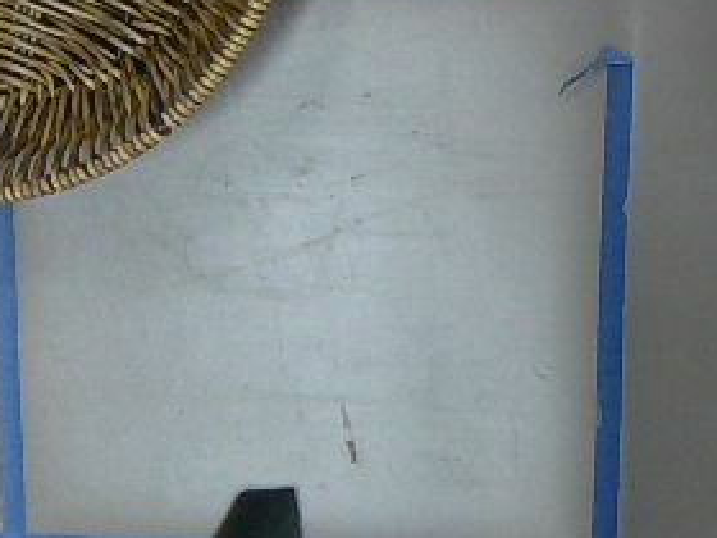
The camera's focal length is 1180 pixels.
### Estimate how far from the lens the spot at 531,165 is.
44.6 centimeters.

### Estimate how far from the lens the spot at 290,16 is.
44.8 centimeters.

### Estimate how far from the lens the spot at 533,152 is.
44.5 centimeters.

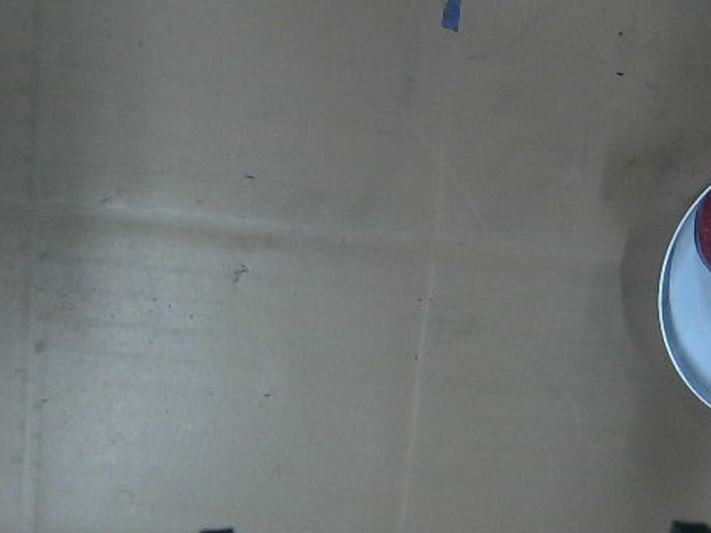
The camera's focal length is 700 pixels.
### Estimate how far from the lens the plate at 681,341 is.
44.5 centimeters.

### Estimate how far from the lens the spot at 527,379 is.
45.9 centimeters.

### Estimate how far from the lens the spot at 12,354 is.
47.0 centimeters.

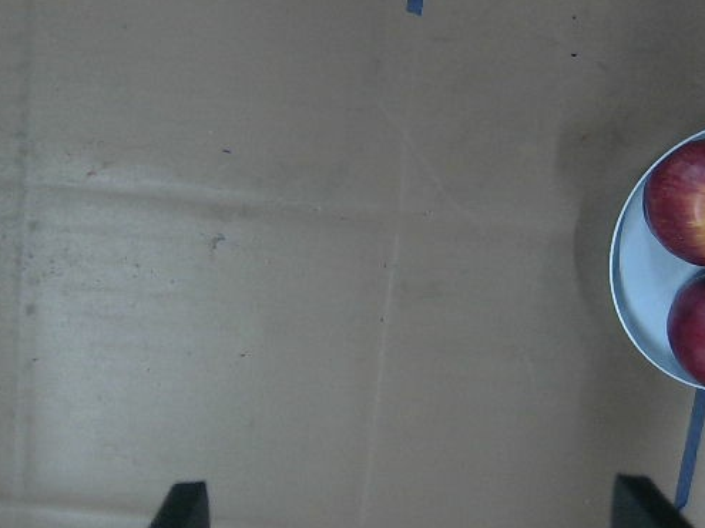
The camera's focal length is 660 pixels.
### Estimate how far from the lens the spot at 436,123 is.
44.1 centimeters.

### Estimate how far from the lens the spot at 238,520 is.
48.8 centimeters.

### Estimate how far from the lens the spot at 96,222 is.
45.2 centimeters.

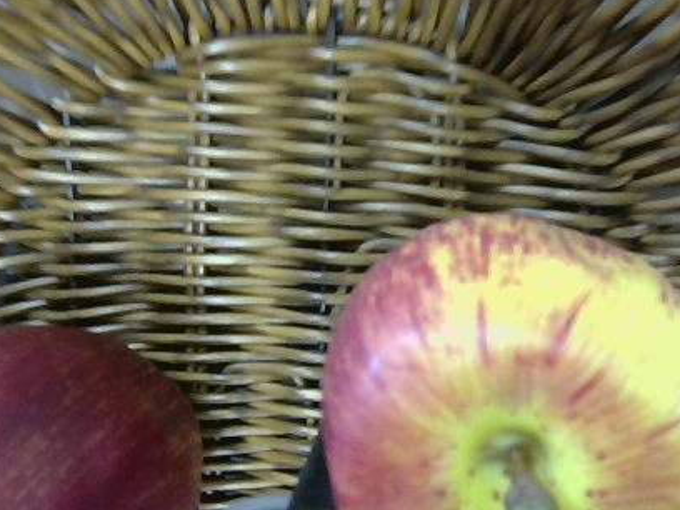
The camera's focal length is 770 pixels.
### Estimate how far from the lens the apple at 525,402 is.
10.6 centimeters.

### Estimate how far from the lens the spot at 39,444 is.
16.1 centimeters.

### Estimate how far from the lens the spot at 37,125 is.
20.1 centimeters.

